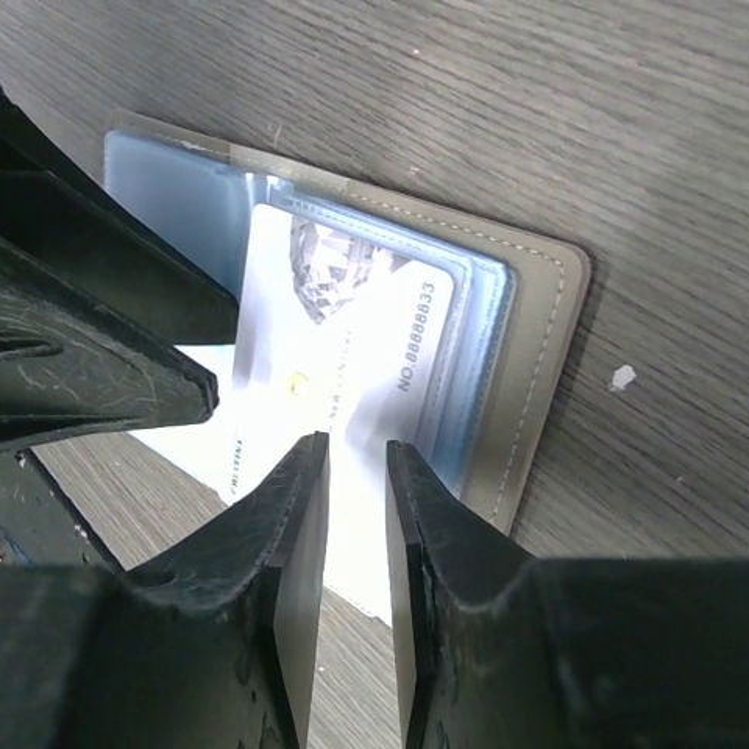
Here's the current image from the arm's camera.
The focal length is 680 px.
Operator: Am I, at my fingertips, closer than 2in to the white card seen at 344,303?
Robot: yes
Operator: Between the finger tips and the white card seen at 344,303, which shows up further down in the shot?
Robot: the finger tips
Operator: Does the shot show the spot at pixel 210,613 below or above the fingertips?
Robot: below
